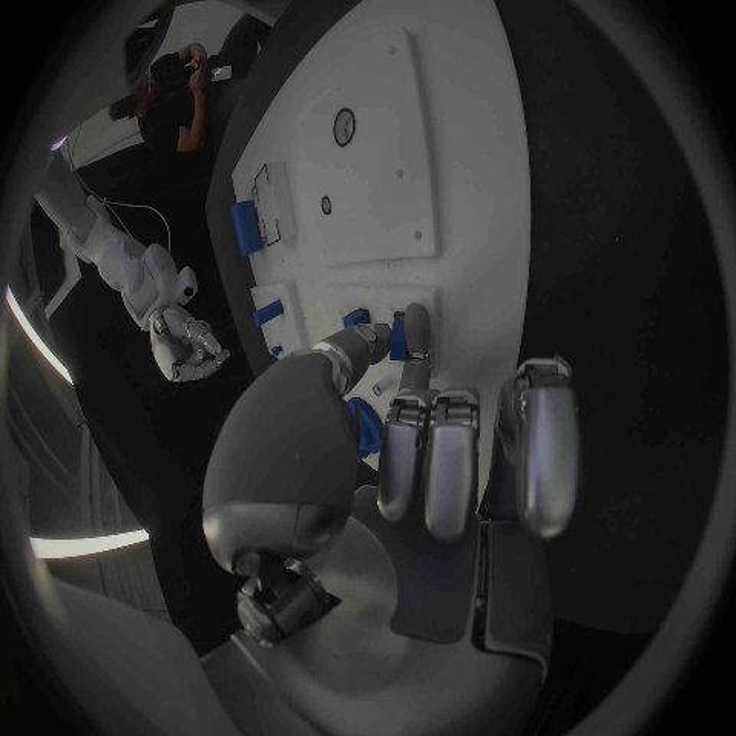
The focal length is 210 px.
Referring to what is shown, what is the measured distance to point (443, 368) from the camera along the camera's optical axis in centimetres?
14.4

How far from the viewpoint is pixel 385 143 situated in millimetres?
94

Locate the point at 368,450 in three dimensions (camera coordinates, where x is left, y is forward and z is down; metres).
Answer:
(0.003, 0.251, 0.079)

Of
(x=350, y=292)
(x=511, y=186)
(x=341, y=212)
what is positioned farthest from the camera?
(x=350, y=292)

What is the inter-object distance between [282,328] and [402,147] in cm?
24.8

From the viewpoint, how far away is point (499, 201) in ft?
0.257

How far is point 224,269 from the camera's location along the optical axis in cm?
49.3

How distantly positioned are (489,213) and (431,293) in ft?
0.162

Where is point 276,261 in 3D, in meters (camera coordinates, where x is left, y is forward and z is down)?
(0.126, 0.250, -0.115)

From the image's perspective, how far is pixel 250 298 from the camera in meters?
0.406

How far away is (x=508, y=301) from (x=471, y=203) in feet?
0.150

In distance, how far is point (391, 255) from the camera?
0.126 meters

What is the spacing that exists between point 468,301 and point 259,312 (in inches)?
9.24

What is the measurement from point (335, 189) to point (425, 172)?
0.074m

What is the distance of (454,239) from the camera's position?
0.103 metres

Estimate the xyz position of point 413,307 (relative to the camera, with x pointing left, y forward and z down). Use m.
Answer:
(-0.025, 0.124, -0.030)

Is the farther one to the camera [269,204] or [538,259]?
[269,204]

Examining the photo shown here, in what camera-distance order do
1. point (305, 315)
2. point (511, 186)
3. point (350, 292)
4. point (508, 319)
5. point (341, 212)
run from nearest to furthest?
point (511, 186) < point (508, 319) < point (341, 212) < point (350, 292) < point (305, 315)

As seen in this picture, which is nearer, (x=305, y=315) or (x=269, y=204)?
(x=269, y=204)

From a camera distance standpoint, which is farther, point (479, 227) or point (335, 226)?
point (335, 226)

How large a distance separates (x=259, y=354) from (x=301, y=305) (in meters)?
0.343

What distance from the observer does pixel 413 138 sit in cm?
8.4

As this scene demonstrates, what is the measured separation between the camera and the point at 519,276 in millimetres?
87
